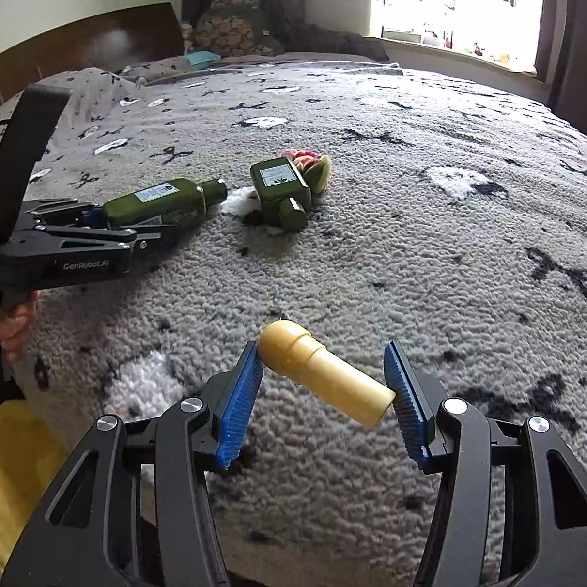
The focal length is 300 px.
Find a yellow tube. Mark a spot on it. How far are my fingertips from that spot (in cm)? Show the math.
Where the fingertips would meet: at (322, 358), depth ≈ 12.9 cm
Yellow tube: at (323, 376), depth ≈ 10.0 cm
Forward = object depth − fingertip depth = 10.0 − 12.9 = -2.9 cm
Right of the fingertips ≈ 0.0 cm
Down from the fingertips ≈ -0.1 cm
Straight-line distance = √(forward² + right² + down²) = √((-2.9)² + 0.0² + (-0.1)²) = 2.9 cm
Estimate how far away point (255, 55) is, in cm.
125.9
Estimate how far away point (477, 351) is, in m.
0.146
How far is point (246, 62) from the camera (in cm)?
112.3
